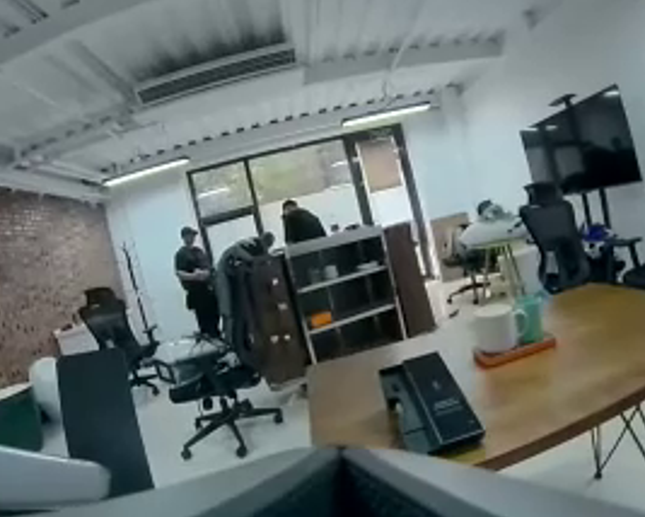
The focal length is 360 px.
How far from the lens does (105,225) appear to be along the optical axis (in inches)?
181.12

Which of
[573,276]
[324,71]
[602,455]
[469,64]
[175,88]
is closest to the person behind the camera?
[602,455]

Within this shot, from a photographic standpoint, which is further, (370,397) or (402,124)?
(402,124)

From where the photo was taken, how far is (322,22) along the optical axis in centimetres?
258.7

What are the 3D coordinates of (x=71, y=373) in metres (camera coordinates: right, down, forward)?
(-0.168, 0.075, 0.210)

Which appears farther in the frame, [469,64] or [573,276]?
[469,64]

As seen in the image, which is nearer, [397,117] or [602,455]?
[602,455]

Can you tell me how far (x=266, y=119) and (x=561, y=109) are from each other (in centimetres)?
302.9

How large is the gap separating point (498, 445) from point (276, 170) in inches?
159.55

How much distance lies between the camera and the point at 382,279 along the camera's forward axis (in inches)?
104.04

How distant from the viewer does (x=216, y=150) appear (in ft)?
13.710

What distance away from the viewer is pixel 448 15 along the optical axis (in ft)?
8.894

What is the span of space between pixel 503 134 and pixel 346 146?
1.761 meters

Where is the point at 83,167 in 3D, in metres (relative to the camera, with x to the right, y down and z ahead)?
(-2.863, -1.096, 3.902)

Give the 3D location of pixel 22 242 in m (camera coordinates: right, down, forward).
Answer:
(-3.025, -0.179, 3.120)

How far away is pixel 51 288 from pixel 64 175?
136.3cm

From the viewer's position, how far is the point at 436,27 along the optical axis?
2905mm

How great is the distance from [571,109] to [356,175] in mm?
2425

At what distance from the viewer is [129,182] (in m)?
4.306

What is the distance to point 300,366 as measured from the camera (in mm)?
2236

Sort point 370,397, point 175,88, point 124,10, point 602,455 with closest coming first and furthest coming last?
point 370,397, point 602,455, point 124,10, point 175,88

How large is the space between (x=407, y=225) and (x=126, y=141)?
3.259 m

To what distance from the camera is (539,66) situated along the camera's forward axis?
107.91 inches
